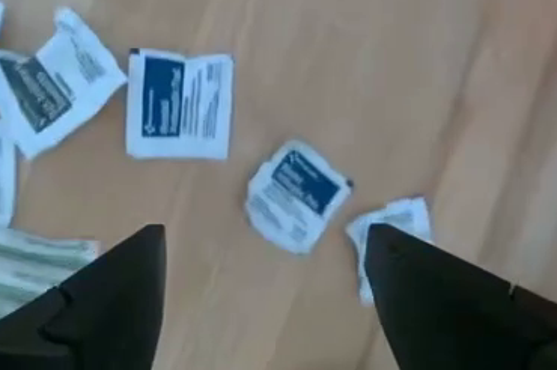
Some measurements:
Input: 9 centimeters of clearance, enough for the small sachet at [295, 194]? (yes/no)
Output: yes
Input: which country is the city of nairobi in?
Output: kenya
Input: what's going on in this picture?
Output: several small white packets with dark printed labels are scattered on a wooden surface, with two black gripper fingers reaching in from the bottom.
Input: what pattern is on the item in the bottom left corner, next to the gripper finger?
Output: green and white stripes
